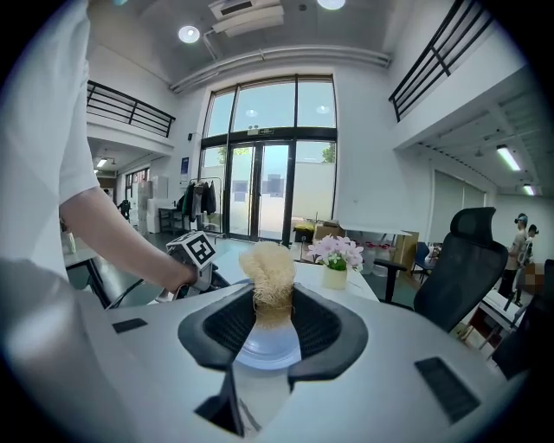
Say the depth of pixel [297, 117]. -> 254.7 cm from the camera.
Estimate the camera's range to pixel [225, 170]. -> Roughly 301.1 cm.
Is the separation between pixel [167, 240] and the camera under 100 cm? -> nope
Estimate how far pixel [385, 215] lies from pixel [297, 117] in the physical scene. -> Looks like 284.2 cm.
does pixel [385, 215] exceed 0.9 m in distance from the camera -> yep
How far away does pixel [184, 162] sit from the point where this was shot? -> 298.6 cm.
